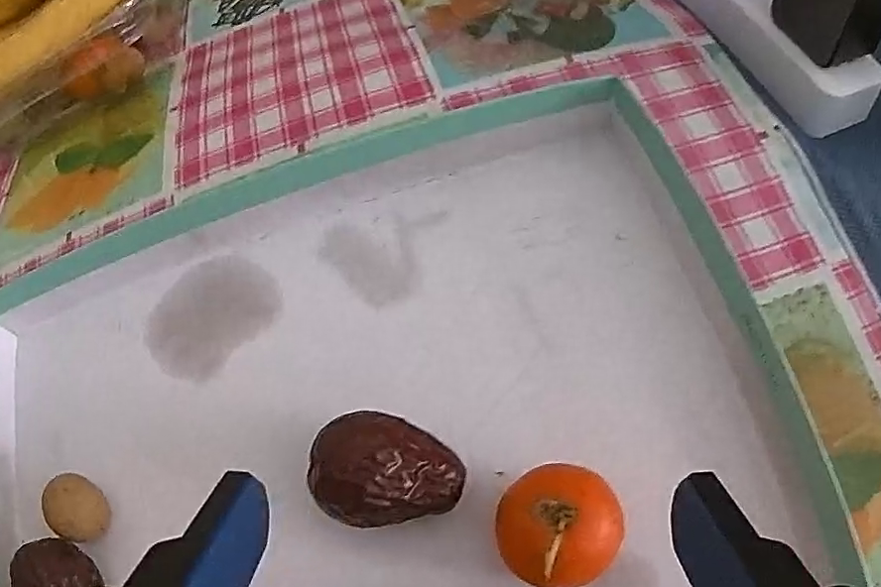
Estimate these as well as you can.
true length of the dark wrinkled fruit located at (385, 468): 46 millimetres
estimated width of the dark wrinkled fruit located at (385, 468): 33 millimetres
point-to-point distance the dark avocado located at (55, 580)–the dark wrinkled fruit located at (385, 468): 124 millimetres
